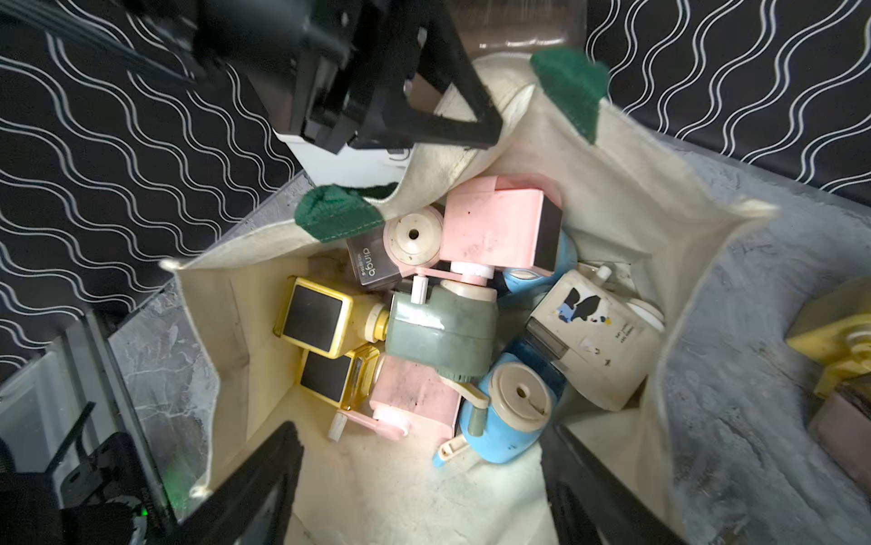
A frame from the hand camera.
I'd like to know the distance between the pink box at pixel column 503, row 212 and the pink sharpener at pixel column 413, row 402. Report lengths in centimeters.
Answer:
16.4
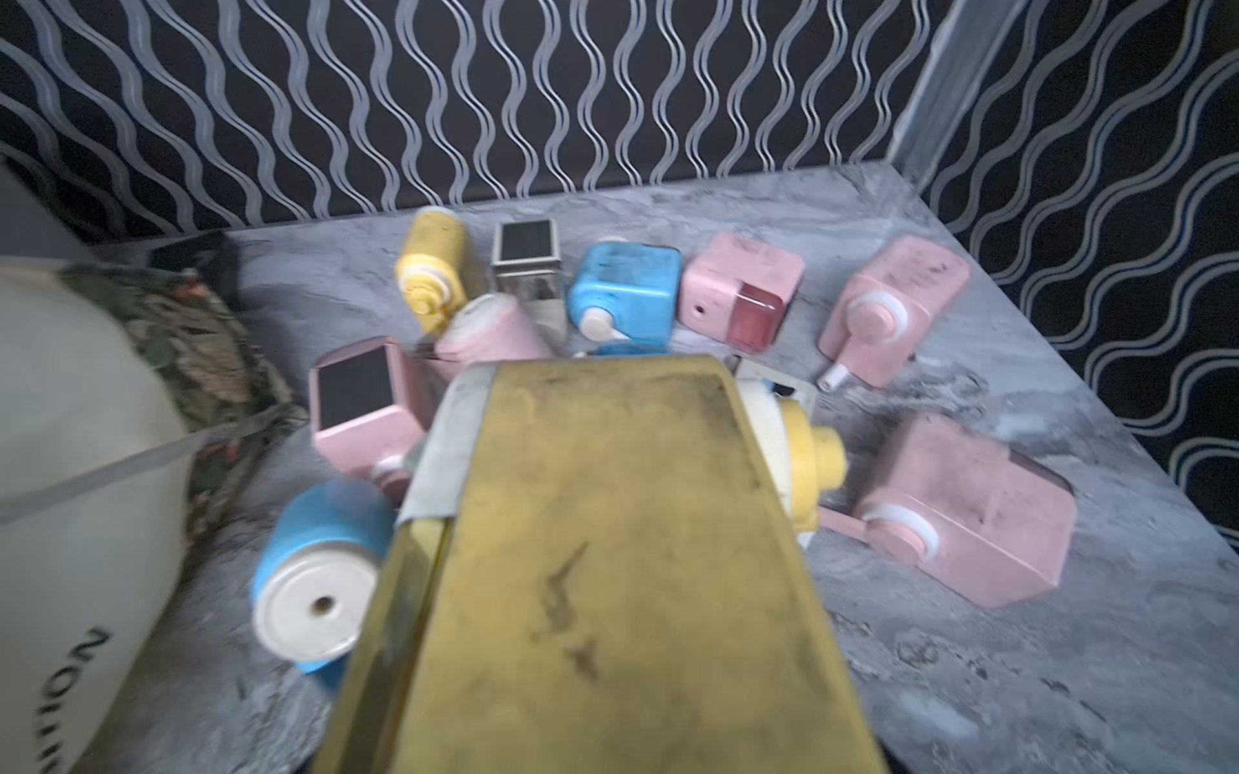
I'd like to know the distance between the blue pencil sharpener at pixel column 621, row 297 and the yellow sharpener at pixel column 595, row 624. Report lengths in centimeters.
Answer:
28.4
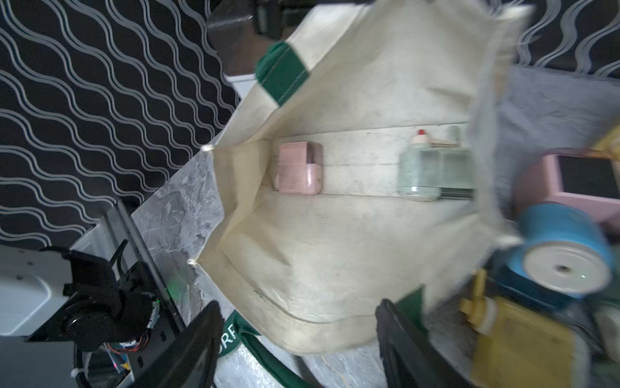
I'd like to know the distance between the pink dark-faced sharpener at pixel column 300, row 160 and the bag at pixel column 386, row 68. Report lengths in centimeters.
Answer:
16.4
